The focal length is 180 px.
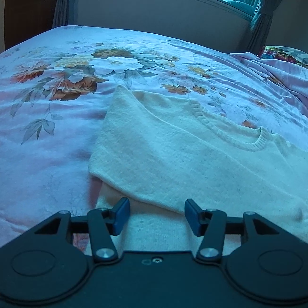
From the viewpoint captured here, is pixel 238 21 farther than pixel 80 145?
Yes

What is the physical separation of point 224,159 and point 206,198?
0.07 metres

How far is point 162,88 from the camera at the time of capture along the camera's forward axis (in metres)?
0.33

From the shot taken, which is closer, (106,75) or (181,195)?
(181,195)

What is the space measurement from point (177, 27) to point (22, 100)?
1.63 m

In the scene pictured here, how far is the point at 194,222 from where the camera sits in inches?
4.28

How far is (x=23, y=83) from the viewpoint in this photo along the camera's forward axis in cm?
28.1

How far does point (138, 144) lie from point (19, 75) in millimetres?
370

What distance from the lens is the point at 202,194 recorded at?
175 mm

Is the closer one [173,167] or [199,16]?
[173,167]

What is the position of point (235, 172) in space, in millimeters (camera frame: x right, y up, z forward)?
(105, -23, 210)

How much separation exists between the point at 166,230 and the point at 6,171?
191mm

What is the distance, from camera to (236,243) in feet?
0.47

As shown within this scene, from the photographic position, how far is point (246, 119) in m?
0.34

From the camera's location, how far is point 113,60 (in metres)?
0.41

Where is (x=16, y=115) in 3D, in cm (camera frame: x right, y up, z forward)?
(-22.2, 6.4, 21.7)

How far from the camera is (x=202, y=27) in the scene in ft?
4.38
